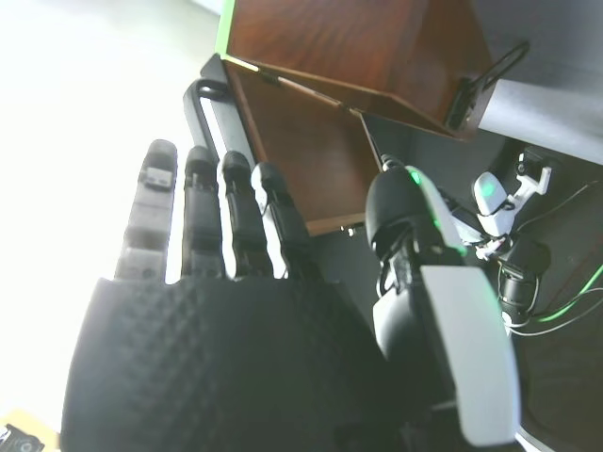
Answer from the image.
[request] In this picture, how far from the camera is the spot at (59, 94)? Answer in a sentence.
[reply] Its depth is about 29.0 centimetres.
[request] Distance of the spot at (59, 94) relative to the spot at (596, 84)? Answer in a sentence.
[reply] I get 47.3 centimetres.
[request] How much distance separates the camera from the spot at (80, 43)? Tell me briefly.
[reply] Maybe 27.9 centimetres.
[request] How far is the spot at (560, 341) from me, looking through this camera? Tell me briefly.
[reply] About 68.0 centimetres.
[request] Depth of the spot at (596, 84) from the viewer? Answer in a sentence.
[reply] The spot at (596, 84) sits about 20.1 centimetres away.
